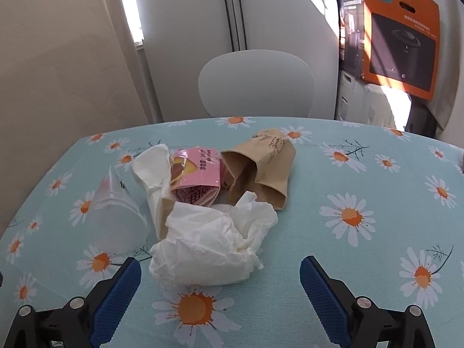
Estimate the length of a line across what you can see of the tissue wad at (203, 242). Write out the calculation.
Real span ≈ 7.5 cm
Opposite edges: (150, 250), (266, 233)
Span in the image = √((266 − 150)² + (250 − 233)²) = 117 px
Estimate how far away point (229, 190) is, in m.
0.17
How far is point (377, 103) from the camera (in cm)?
59.1
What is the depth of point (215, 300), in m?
0.14
